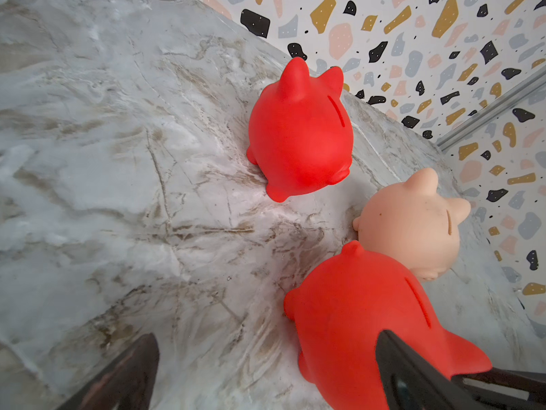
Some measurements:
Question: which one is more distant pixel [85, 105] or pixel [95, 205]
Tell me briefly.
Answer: Pixel [85, 105].

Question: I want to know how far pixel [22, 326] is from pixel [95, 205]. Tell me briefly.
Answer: ~7.9 cm

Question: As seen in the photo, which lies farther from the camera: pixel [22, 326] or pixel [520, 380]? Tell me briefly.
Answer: pixel [520, 380]

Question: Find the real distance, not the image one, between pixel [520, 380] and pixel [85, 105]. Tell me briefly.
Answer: About 42.6 cm, straight-line.

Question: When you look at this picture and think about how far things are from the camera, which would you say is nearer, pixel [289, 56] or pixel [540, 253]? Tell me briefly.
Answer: Pixel [289, 56] is in front.

